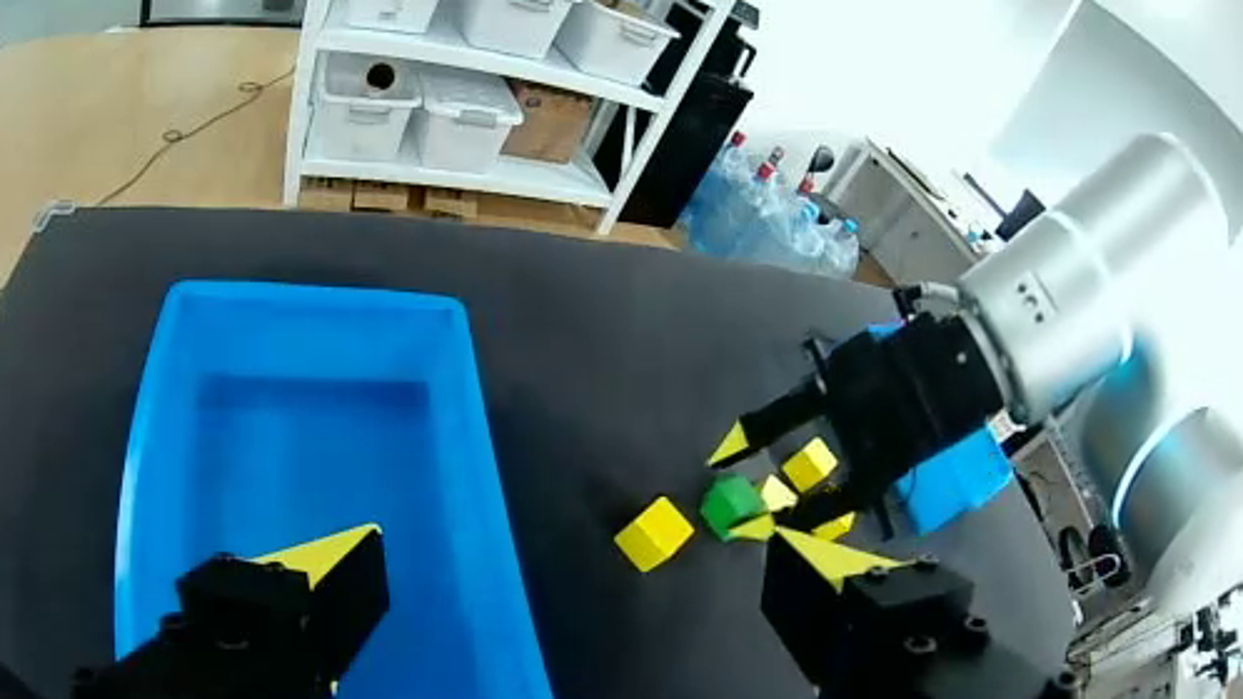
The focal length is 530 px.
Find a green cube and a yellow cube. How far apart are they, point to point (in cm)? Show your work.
Green cube: pixel (735, 500), depth ≈ 32.9 cm
Yellow cube: pixel (662, 530), depth ≈ 29.5 cm
Gap in the image plane ≈ 5.5 cm
Depth gap = 32.9 − 29.5 = 3.4 cm
Total distance = √(gap in the image plane² + depth gap²) = √(5.5² + 3.4²) = 6.5 cm
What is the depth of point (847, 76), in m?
2.03
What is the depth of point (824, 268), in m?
1.78
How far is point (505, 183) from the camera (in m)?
1.60
